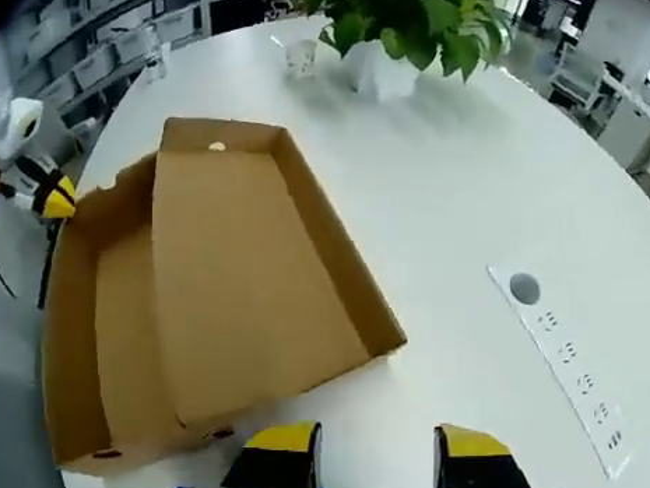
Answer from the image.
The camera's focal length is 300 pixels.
closest to lens, the point at <404, 74> or the point at <622, 368>: the point at <622, 368>
farther object (the point at <141, 341> | the point at <208, 104>): the point at <208, 104>
the point at <566, 386> vs the point at <573, 297> nearer: the point at <566, 386>
direct distance the point at <190, 150>–the point at <208, 104>: 0.322 m
the point at <190, 150> depth: 0.316 m
